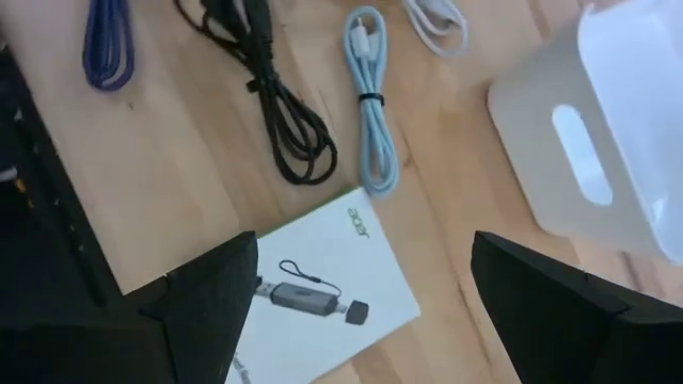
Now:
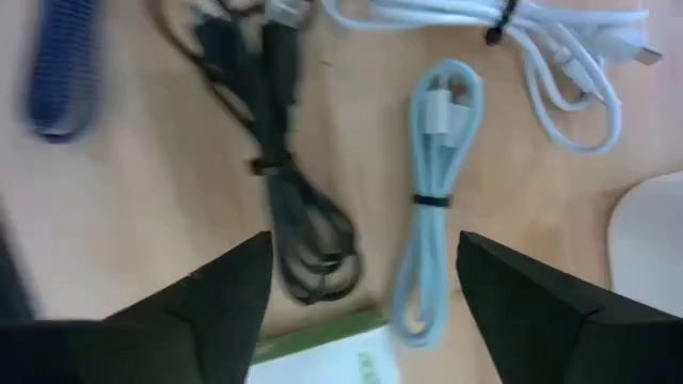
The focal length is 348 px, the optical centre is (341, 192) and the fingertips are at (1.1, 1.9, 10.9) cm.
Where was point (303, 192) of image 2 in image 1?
[286, 100]
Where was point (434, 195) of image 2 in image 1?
[372, 92]
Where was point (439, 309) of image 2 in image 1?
[392, 167]
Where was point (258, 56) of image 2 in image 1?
[244, 11]
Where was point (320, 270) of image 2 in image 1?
[305, 158]
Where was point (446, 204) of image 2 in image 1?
[380, 99]
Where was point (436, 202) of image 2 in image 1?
[373, 96]
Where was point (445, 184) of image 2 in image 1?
[376, 86]
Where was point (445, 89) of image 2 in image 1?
[361, 26]
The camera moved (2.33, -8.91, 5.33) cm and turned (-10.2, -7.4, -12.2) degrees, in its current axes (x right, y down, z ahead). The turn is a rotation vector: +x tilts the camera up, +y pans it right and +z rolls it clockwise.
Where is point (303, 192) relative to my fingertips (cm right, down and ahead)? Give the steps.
Match in image 1: (286, 100)
Lens distortion: small
Without the rotation = (286, 100) rotated by (10.2, 7.4, 12.2) degrees = (358, 26)
Shift in y = 26 − 192 = -166 px
Pixels from centre = 26 − 192 = -166 px
Depth = (focal length × move down − pixels from centre × move ahead) / shift = (348 × (-8.91) − (-166) × 5.33) / (-166) = (-3100.68 − (-884.78)) / (-166) = -2215.9 / (-166) = 13.3 cm
Right of the camera = (x − centre x) × depth / focal length = (303 − 341) × 13.3 / 348 = -1.5 cm
Down from the camera = (y − centre y) × depth / focal length = (192 − 192) × 13.3 / 348 = 0.0 cm
From the fingertips = (right, down, depth) − fingertips = (-1.5, 0.0, 13.3) − (1.1, 1.9, 10.9) = (-2.6, -1.9, 2.4) cm
Between the fingers? no
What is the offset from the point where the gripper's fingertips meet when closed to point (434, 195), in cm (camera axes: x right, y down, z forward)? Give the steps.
Match in image 1: (372, 92)
Lens distortion: small
Without the rotation = (372, 92) rotated by (10.2, 7.4, 12.2) degrees = (451, 32)
Shift in y = 32 − 195 = -163 px
Pixels from centre = 32 − 192 = -160 px
Depth = (focal length × move down − pixels from centre × move ahead) / shift = (348 × (-8.91) − (-160) × 5.33) / (-163) = (-3100.68 − (-852.8)) / (-163) = -2247.88 / (-163) = 13.8 cm
Right of the camera = (x − centre x) × depth / focal length = (434 − 341) × 13.8 / 348 = 3.7 cm
Down from the camera = (y − centre y) × depth / focal length = (195 − 192) × 13.8 / 348 = 0.1 cm
From the fingertips = (right, down, depth) − fingertips = (3.7, 0.1, 13.8) − (1.1, 1.9, 10.9) = (2.6, -1.8, 2.9) cm
Between the fingers? no
